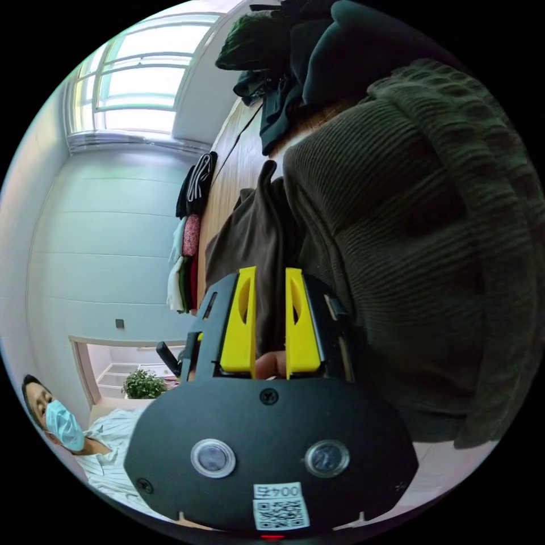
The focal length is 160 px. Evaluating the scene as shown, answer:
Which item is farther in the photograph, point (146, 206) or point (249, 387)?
point (146, 206)

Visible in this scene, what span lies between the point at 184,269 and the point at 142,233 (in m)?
1.44

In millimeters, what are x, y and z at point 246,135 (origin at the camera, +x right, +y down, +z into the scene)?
(-117, -600, 504)

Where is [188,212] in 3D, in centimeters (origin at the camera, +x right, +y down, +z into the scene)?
(-70.8, -54.1, 112.8)

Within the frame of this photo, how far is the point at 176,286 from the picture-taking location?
1.09m

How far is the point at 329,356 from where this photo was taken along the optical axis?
63 mm

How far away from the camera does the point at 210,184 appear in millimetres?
1004

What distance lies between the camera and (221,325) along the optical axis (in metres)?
0.08

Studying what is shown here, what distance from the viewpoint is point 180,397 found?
0.04 m

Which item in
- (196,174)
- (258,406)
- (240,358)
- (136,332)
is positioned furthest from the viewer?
(136,332)

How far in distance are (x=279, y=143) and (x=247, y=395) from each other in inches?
17.77

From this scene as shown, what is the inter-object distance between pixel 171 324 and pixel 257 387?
2422 millimetres

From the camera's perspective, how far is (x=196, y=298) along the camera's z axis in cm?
120.5

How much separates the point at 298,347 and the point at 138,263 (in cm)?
250.6

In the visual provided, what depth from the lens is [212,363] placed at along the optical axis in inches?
2.38

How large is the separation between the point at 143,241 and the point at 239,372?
101.42 inches

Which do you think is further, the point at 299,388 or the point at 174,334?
the point at 174,334

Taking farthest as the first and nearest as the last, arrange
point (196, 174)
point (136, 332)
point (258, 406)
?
point (136, 332)
point (196, 174)
point (258, 406)

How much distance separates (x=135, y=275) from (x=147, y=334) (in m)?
0.81

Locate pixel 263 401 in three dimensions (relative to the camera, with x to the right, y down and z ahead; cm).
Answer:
(-0.4, 4.1, 4.4)

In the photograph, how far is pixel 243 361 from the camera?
6.2 cm

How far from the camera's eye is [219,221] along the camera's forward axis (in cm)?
66.9
